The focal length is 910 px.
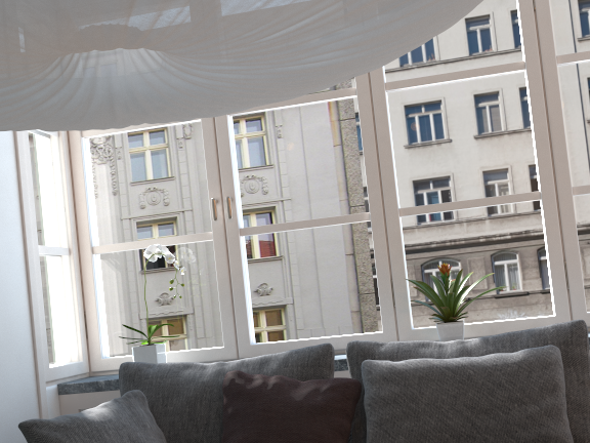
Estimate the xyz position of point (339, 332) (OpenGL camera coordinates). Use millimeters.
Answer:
(2938, -7354, -59727)

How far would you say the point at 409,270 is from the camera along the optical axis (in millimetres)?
59542

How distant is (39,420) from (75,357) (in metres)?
18.7

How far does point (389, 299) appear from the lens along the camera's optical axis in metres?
3.76

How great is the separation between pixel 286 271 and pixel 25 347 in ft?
190

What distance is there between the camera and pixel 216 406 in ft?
10.4

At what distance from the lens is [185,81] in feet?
5.45

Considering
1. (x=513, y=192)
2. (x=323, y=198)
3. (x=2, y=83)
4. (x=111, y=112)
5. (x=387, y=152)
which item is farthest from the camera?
(x=323, y=198)

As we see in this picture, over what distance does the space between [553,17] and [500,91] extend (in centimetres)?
529

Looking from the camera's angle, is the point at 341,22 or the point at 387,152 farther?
the point at 387,152

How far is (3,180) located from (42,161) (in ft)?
114

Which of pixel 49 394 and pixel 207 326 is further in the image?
pixel 207 326

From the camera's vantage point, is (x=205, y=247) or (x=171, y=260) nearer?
(x=171, y=260)

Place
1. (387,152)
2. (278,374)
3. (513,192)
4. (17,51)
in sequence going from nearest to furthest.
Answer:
(17,51) → (278,374) → (387,152) → (513,192)

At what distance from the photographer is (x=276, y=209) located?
61793mm

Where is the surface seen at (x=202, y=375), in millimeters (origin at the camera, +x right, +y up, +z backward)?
(-337, -561, -3263)

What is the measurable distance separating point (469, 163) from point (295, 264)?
1317cm

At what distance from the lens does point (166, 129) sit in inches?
2519

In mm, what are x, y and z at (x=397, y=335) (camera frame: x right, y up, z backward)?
(426, -474, -3753)

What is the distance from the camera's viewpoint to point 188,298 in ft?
207

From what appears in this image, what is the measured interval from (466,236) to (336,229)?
8490 mm

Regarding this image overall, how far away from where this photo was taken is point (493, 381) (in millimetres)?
2890

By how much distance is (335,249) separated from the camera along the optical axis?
198 ft
